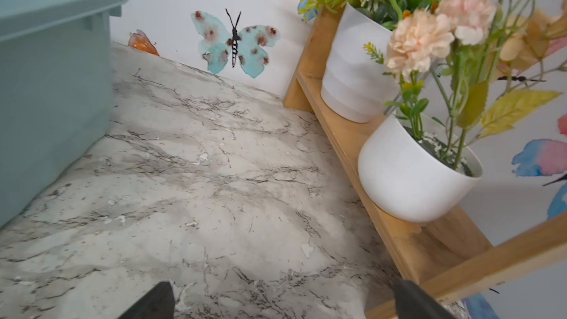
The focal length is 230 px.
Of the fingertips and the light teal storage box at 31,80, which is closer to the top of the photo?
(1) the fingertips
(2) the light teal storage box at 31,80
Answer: (2) the light teal storage box at 31,80
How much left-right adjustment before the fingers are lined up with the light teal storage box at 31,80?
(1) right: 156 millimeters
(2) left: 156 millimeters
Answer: (2) left: 156 millimeters
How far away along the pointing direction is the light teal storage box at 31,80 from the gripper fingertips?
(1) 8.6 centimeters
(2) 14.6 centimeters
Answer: (1) 8.6 centimeters
